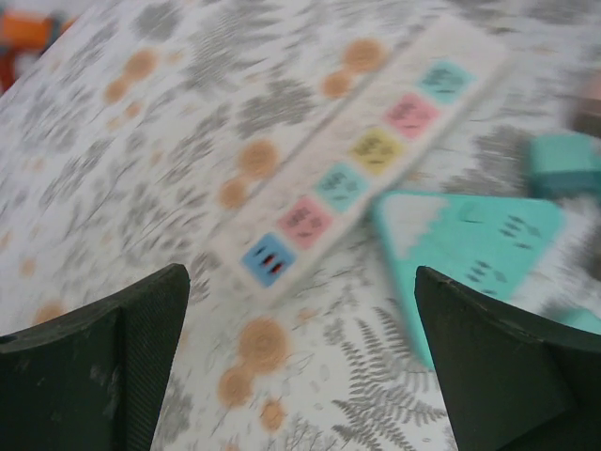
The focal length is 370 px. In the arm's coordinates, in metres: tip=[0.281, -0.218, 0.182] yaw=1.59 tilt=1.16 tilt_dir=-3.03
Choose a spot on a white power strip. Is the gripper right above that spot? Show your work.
White power strip: pixel (362, 150)
Spot straight below the gripper: (342, 304)
Gap right in the image ≈ 0.022 m
Gap up in the image ≈ 0.123 m
Image right, in the arm's axes = (cos(yaw), sin(yaw)) = (cos(1.59), sin(1.59)) = (-0.019, 1.000)
Image up, in the arm's axes = (-sin(yaw), cos(yaw)) = (-1.000, -0.019)
Move = gap right × image right + gap up × image up = 0.022 × (-0.019, 1.000) + 0.123 × (-1.000, -0.019) = (-0.123, 0.020) m
Goal = tip + move = (0.281, -0.218) + (-0.123, 0.020) = (0.158, -0.198) m
Distance to move = √((-0.123)² + 0.020²) = 0.125 m
Lined up (within 0.02 m)? 0.125 ≥ 0.02, so no
